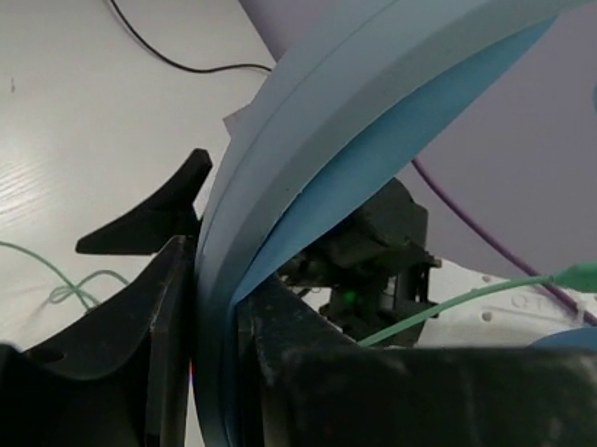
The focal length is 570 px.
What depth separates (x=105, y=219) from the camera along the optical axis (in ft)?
2.05

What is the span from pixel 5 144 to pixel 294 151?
0.57 metres

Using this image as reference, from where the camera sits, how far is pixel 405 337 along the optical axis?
1.462 ft

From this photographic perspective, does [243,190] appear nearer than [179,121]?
Yes

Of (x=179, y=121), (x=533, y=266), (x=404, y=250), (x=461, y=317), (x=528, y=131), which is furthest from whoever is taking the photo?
(x=533, y=266)

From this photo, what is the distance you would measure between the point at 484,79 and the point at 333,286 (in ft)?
1.13

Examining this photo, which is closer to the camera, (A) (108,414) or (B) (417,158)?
(A) (108,414)

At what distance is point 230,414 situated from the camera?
119 mm

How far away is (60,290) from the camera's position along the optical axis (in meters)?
0.56

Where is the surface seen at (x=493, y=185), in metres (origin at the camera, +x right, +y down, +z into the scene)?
(0.284, -0.058, 0.865)

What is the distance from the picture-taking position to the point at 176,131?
29.04 inches

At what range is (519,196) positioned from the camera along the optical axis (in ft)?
2.80

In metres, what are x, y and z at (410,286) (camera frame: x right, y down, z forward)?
(0.086, 0.048, 0.458)

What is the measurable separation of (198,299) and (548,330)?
1.369 feet

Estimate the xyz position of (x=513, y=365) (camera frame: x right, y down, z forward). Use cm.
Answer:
(1.3, 0.8, 3.5)

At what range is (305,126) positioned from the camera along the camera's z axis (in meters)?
0.09

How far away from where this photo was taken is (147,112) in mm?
713

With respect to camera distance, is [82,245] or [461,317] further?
[461,317]

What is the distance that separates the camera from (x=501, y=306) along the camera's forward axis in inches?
18.47

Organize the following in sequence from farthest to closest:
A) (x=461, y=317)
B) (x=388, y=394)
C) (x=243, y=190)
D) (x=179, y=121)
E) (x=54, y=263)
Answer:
(x=179, y=121)
(x=54, y=263)
(x=461, y=317)
(x=243, y=190)
(x=388, y=394)

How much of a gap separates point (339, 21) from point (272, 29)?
0.89 meters

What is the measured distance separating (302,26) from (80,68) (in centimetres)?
39.1

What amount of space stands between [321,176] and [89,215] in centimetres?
56.1
